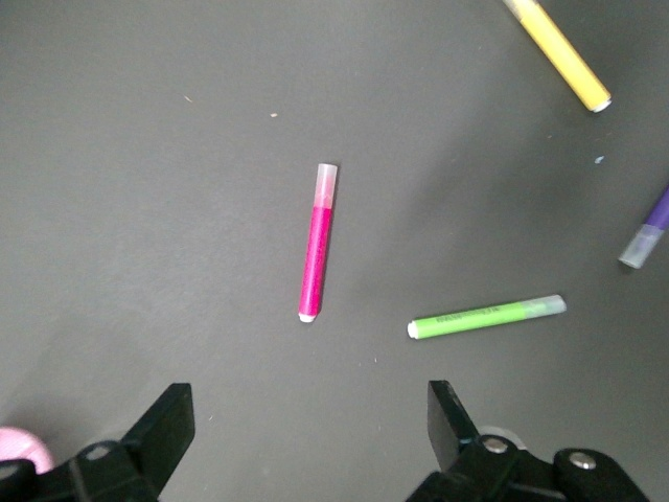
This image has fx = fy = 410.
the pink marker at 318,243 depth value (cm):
34.1
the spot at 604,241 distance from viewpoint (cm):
34.7
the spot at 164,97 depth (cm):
33.5
